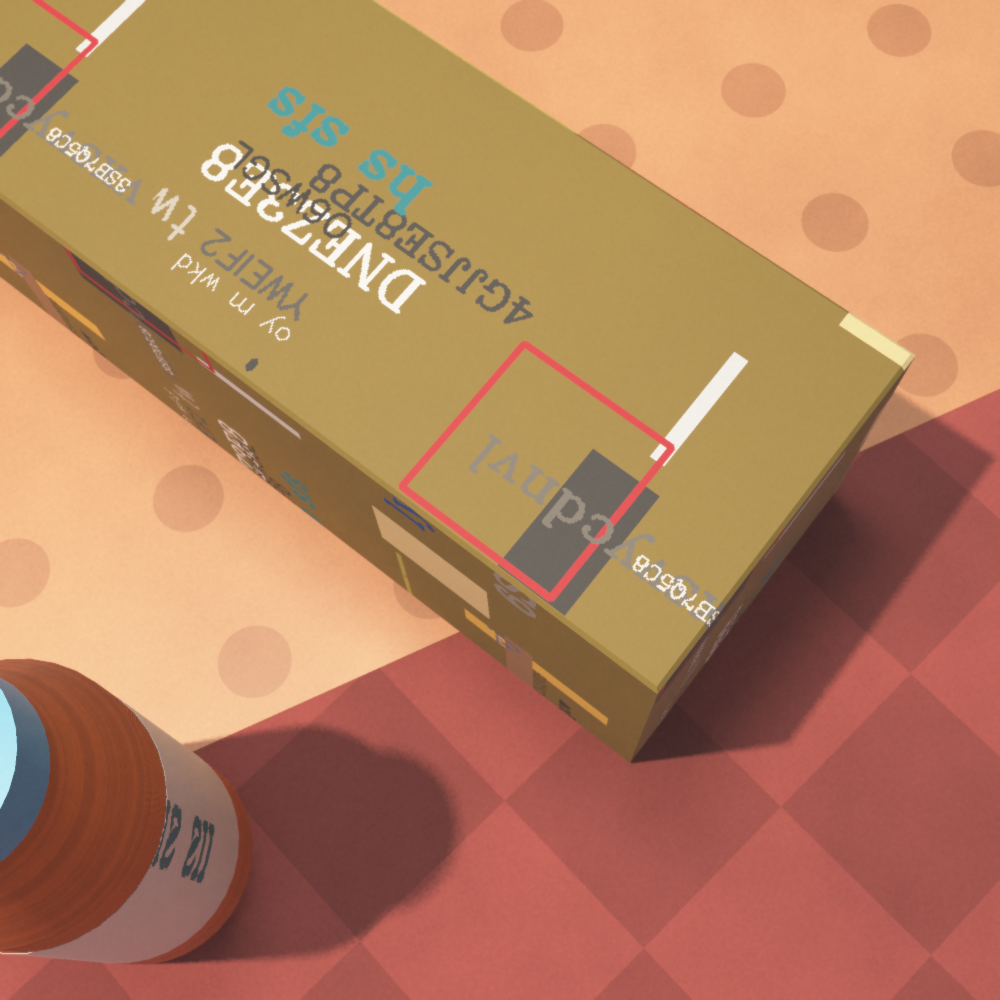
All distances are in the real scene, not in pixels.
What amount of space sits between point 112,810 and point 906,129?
0.252 meters

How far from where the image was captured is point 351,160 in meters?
0.265

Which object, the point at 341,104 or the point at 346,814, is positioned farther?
the point at 346,814

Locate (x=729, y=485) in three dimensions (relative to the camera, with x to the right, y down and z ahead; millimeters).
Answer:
(39, -2, 242)

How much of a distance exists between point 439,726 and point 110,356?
0.114m

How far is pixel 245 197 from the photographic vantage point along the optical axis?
263 millimetres

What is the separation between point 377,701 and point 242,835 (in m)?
0.040

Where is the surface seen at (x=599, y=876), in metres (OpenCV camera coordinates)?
(0.020, 0.077, 0.292)

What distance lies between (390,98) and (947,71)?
160 millimetres

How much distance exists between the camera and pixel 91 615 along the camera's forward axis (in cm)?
31.2

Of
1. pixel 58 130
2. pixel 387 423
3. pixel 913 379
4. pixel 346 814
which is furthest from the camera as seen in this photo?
pixel 913 379

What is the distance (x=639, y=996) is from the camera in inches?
11.18

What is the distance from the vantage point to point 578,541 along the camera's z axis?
239mm

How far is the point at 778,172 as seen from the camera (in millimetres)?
346

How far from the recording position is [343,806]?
29.8 centimetres

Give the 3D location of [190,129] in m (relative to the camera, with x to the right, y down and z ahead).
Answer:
(-0.059, -0.070, 0.268)

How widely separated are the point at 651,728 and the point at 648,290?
8.9 cm

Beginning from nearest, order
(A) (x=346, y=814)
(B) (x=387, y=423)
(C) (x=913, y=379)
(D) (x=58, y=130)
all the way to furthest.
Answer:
(B) (x=387, y=423)
(D) (x=58, y=130)
(A) (x=346, y=814)
(C) (x=913, y=379)

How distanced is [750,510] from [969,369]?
113 millimetres

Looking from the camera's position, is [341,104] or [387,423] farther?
[341,104]

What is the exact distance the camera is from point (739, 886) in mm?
290

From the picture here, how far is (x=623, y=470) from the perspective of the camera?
0.799 ft
